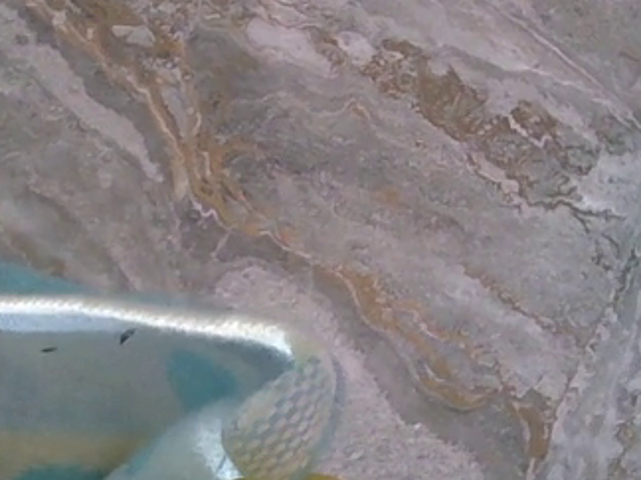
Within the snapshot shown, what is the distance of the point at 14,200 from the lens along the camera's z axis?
27.7 centimetres

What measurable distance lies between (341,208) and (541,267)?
0.100 m

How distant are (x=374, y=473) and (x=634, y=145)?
0.657 ft

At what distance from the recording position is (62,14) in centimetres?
28.8

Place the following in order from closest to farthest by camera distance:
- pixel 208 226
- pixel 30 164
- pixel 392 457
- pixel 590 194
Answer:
pixel 30 164
pixel 208 226
pixel 392 457
pixel 590 194

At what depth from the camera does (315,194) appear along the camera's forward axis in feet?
1.052

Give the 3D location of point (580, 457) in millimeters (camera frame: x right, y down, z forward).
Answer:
(117, 98, 358)

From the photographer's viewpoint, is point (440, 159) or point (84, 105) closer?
point (84, 105)

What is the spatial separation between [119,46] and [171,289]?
96 mm

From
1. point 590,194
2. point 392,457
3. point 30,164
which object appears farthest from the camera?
point 590,194

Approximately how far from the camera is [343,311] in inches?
12.65

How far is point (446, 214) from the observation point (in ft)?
1.121

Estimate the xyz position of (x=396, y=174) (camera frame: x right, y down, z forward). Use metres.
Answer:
(0.032, -0.028, 0.335)

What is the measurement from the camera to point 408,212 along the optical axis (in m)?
0.335

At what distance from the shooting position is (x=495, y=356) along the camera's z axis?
1.133 feet

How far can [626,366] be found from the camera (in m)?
0.370

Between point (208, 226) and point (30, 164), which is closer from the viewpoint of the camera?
point (30, 164)

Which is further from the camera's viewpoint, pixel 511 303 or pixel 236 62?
pixel 511 303

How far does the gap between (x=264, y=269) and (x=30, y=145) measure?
101mm

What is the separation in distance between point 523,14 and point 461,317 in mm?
144

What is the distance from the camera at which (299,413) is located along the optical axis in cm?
8.7

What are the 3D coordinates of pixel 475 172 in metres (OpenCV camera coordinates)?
(0.068, -0.030, 0.349)
